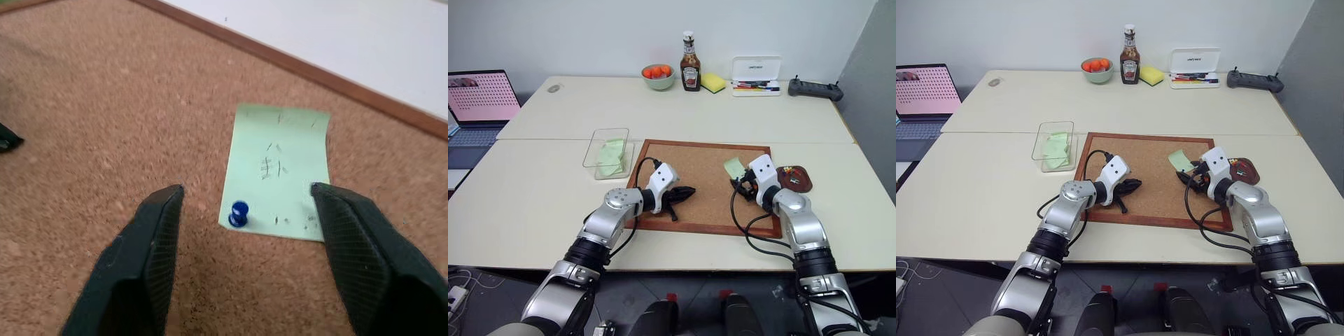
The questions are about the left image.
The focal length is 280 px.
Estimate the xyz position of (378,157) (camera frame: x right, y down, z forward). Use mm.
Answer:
(87, -6, 149)

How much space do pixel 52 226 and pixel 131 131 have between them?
62 mm

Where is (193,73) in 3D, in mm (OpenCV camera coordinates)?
(-19, -66, 192)

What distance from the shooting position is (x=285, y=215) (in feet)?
0.400

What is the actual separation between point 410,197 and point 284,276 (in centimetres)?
7.9

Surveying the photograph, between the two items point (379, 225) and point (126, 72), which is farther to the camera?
point (126, 72)

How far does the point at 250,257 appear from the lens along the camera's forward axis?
0.109 metres

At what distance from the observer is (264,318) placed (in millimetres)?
95

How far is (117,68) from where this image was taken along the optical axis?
0.626ft

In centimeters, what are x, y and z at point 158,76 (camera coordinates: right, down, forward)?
(-4.2, -6.2, 18.6)

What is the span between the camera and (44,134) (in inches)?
5.74

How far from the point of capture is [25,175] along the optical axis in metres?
0.128

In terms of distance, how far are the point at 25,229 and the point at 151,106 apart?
9.1 centimetres

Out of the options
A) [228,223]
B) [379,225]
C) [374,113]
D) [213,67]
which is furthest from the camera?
[213,67]

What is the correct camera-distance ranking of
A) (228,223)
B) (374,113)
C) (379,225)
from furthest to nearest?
(374,113) → (228,223) → (379,225)

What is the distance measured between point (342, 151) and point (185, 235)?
9.7cm

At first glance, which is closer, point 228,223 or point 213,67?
point 228,223

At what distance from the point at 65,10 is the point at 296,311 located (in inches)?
11.81

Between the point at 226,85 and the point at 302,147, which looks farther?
the point at 226,85

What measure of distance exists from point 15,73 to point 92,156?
0.335 ft

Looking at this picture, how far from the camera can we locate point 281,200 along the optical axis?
0.127 meters

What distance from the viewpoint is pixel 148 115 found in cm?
16.0

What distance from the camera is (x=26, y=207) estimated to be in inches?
4.63
